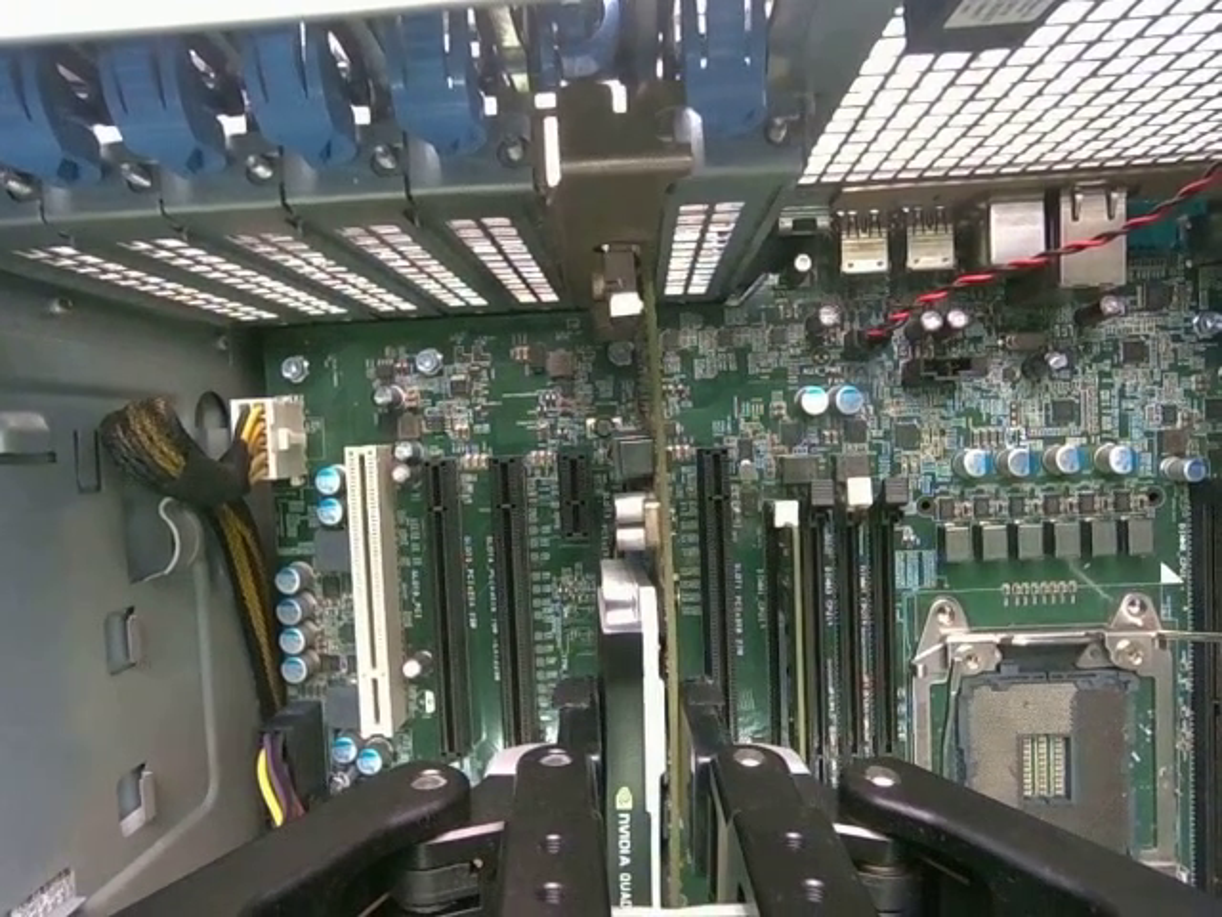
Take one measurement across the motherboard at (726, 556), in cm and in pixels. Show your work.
True size ~ 27.8 cm
Opposite edges: (279, 556), (1200, 556)
Size in pixels = 1200 - 279 = 921 px
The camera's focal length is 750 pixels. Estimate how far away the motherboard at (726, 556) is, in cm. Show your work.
Distance = focal length * true size / size in pixels = 750 * 27.8 / 921 = 22.6 cm
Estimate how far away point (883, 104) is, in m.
0.142
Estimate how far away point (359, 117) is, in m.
0.115
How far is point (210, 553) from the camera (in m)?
0.210
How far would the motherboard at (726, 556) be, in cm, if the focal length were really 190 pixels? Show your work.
Distance = focal length * true size / size in pixels = 190 * 27.8 / 921 = 5.7 cm
